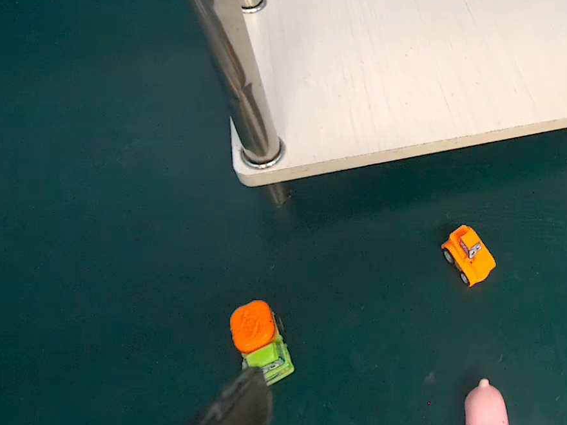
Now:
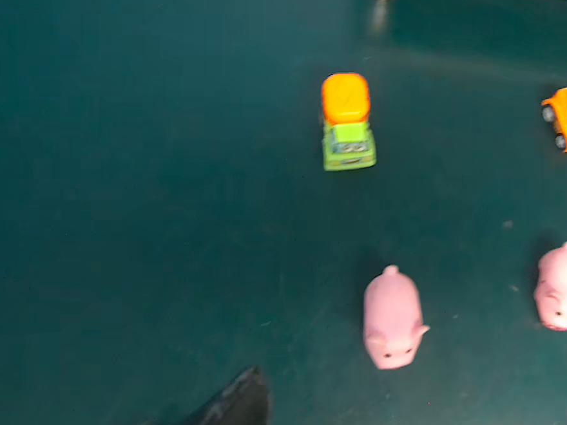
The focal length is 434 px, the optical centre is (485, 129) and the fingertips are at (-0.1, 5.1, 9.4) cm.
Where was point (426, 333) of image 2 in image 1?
out of view
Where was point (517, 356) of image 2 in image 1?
out of view
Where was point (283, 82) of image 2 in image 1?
[199, 320]
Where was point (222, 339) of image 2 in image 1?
out of view
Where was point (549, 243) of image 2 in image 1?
[472, 380]
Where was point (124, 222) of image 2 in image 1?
out of view
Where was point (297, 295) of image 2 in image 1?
out of view
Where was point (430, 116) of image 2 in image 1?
[340, 300]
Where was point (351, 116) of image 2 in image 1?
[260, 341]
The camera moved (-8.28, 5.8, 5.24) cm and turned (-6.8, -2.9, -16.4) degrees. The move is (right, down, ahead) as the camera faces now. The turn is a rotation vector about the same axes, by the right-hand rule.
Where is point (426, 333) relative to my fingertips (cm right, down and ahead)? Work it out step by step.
In image 1: out of view, so can't triangulate
Estimated depth ≈ 25.6 cm
Right of the camera ≈ -3.4 cm
Down from the camera ≈ 11.2 cm
Offset = (right, down, depth) - fingertips = (-3.4, 11.2, 25.6) - (-0.1, 5.1, 9.4) = (-3.3, 6.1, 16.2) cm
If I closed now, would that point be between the fingertips? no
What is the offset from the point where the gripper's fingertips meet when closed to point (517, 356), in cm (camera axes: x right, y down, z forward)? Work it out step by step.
In image 1: out of view, so can't triangulate
Estimated depth ≈ 26.8 cm
Right of the camera ≈ 2.0 cm
Down from the camera ≈ 13.0 cm
Offset = (right, down, depth) - fingertips = (2.0, 13.0, 26.8) - (-0.1, 5.1, 9.4) = (2.1, 7.9, 17.4) cm
If I closed now, would that point be between the fingertips? no
